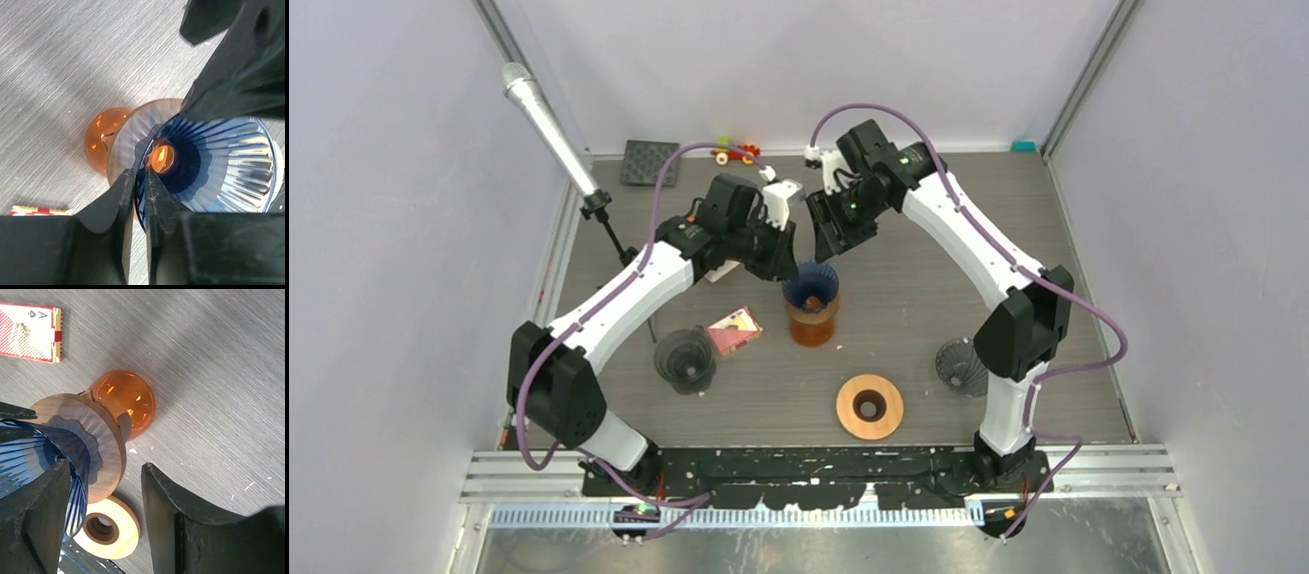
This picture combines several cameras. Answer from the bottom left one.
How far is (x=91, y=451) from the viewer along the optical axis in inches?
7.74

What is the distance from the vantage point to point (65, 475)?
130mm

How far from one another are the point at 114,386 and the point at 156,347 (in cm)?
6.8

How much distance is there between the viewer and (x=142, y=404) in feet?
0.993

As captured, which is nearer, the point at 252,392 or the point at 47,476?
the point at 47,476

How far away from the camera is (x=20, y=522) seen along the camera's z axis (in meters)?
0.063

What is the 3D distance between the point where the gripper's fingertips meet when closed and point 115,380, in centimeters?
17.2

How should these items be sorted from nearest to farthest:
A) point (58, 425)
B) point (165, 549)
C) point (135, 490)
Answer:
point (165, 549), point (58, 425), point (135, 490)

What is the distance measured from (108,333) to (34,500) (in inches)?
10.59

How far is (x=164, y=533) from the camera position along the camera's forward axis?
0.087 metres

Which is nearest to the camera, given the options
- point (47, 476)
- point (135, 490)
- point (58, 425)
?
point (47, 476)

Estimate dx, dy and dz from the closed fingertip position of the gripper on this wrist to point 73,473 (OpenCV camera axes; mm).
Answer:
(-24, 8, 18)

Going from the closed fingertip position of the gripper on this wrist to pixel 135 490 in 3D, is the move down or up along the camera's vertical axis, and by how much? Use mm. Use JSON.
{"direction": "down", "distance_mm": 68}

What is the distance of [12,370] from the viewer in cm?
35.6

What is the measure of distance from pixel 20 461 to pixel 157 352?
20.0 cm

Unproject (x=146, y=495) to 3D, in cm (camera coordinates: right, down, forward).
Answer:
(0.1, 3.1, 12.5)

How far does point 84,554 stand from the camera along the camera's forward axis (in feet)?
1.494

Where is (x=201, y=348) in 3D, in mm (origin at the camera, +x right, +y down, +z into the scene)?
(64, -92, 295)

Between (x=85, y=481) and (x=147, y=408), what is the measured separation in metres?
0.154

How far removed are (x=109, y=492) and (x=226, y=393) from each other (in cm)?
18.1

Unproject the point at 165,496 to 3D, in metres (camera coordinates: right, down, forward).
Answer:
(0.008, 0.023, 0.091)

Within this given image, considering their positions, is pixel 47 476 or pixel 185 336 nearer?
pixel 47 476

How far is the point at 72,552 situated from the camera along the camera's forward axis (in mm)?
460

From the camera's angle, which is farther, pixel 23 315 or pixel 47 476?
pixel 23 315

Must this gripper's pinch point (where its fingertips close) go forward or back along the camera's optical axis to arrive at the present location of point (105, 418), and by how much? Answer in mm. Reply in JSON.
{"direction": "forward", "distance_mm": 45}

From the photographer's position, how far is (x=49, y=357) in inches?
12.40

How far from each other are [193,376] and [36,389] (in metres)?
0.219
